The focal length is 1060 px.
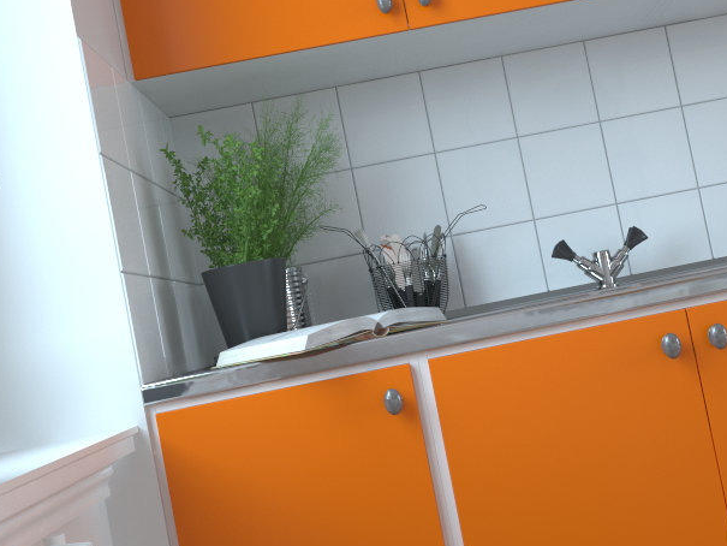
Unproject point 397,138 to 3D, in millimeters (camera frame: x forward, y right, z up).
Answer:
(2339, 75, 295)

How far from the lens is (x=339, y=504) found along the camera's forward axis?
164cm

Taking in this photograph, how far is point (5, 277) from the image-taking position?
65.9 inches

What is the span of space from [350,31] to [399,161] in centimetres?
42

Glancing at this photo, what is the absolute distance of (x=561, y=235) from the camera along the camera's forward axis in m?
2.32

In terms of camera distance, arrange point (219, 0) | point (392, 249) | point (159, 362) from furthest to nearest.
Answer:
point (392, 249)
point (219, 0)
point (159, 362)

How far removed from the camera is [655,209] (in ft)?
7.60

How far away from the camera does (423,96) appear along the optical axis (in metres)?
2.35

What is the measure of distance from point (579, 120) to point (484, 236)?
1.09 feet

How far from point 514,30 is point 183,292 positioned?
0.85 metres

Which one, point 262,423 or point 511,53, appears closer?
point 262,423

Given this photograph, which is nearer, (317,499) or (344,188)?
(317,499)

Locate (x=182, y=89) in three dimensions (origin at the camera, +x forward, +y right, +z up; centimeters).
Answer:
(213, -36, 36)

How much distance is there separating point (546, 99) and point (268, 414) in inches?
41.8

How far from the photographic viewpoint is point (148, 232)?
6.26ft

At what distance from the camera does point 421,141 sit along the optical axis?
234 centimetres

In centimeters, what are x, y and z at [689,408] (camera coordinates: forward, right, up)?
(164, 51, -21)

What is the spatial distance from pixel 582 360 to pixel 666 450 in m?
0.19

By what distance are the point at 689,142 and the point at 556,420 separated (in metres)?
0.96

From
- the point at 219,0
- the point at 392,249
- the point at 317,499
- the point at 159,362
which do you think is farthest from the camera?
the point at 392,249

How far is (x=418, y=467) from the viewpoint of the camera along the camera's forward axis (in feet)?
5.39

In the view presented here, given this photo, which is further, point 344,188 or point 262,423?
point 344,188

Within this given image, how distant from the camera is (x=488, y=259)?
232 cm
